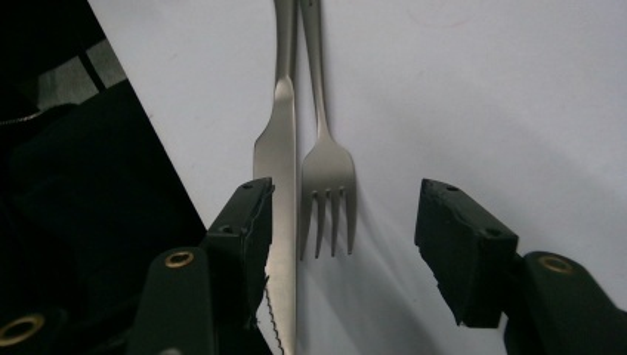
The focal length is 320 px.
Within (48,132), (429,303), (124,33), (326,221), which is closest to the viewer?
(429,303)

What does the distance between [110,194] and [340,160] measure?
21.2 cm

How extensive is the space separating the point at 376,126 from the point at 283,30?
3.36 inches

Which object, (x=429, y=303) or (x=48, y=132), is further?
(x=48, y=132)

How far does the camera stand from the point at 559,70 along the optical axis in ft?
0.463

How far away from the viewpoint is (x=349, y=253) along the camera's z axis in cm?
12.4

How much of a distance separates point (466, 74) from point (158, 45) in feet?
0.625

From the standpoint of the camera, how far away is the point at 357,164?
0.466 feet

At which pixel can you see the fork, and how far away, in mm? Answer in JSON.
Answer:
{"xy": [329, 178], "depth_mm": 138}

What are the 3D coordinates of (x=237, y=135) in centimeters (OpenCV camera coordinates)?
(-3.8, -2.1, 16.3)

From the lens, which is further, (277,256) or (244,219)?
(277,256)

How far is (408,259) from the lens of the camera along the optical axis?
11.9 cm

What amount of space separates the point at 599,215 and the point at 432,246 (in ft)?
0.235

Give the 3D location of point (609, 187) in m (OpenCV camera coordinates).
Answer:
(0.107, 0.004, 0.116)

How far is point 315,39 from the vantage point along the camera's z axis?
178 mm

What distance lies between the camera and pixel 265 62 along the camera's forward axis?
183 millimetres

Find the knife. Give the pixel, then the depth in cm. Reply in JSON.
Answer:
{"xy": [278, 170], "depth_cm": 14.4}

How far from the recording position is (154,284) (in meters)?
0.059

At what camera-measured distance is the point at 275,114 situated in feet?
0.520
